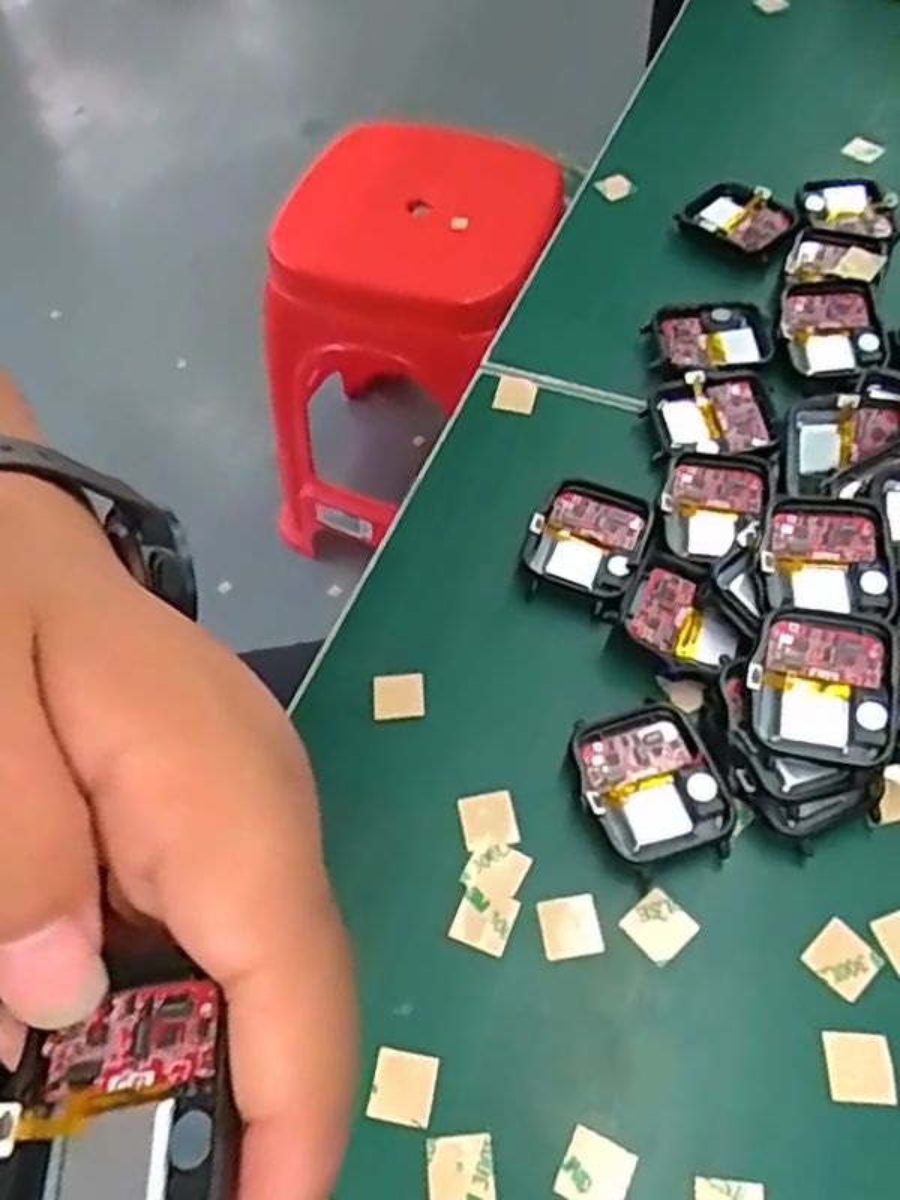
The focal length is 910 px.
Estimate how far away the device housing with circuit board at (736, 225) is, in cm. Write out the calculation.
Opposite edges: (699, 195), (787, 236)
Real span ≈ 4.2 cm
Apparent span = √((787 − 699)² + (236 − 195)²) = 97 px
Distance from the camera = focal length × real span / apparent span = 910 × 4.2 / 97 = 39.4 cm
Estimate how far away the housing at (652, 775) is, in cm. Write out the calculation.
Opposite edges: (630, 711), (673, 856)
Real span ≈ 4.3 cm
Apparent span = √((673 − 630)² + (856 − 711)²) = 151 px
Distance from the camera = focal length × real span / apparent span = 910 × 4.3 / 151 = 25.9 cm
